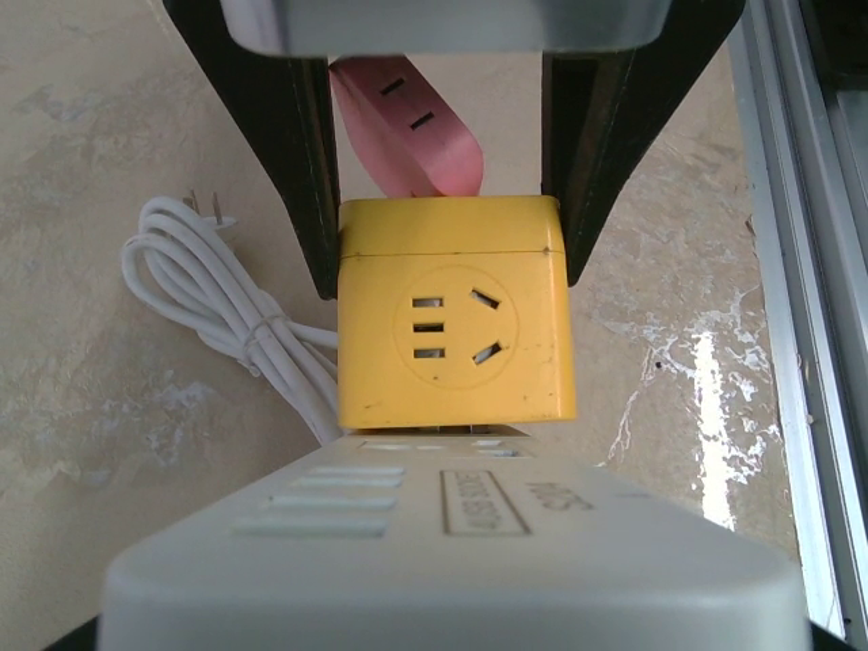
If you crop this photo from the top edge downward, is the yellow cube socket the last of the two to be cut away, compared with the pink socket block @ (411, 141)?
Yes.
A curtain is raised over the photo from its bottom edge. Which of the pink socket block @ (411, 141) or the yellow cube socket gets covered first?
The yellow cube socket.
